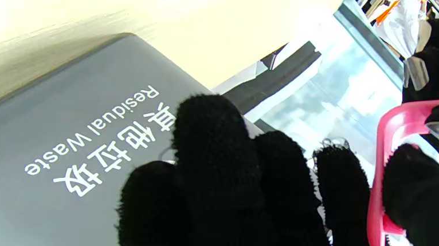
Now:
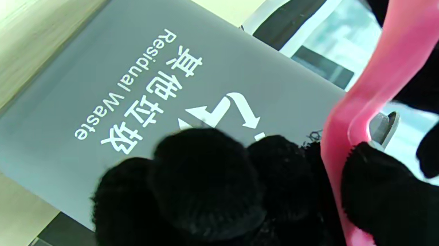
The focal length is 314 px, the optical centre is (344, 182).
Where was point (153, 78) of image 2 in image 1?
[127, 126]
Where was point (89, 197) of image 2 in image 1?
[22, 238]
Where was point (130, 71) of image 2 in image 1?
[104, 117]
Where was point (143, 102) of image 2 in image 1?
[111, 148]
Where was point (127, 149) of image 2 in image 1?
[82, 191]
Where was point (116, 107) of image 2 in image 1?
[79, 148]
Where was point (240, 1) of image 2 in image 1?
[213, 72]
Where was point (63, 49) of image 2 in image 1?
[36, 84]
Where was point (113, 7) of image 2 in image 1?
[100, 57]
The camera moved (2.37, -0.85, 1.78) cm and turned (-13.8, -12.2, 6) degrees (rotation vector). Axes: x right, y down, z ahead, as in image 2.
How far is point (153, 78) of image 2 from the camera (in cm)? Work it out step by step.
Same point in image 1: (127, 126)
Lens distortion: small
With the camera's turn undone = (127, 126) rotated by (13.8, 12.2, -6) degrees = (197, 74)
Parallax in x = 197 − 153 = 44 px
Pixels from centre = 197 − 344 = -147 px
Depth = (focal length × move right − pixels from centre × move ahead) ÷ parallax = (314 × 2.37 − (-147) × 1.78) ÷ 44 = (744.18 − (-261.66)) ÷ 44 = 1005.84 ÷ 44 = 22.9 cm
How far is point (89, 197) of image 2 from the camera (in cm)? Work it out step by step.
Same point in image 1: (22, 238)
Lens distortion: too large to triangulate
Depth ≈ 21.3 cm
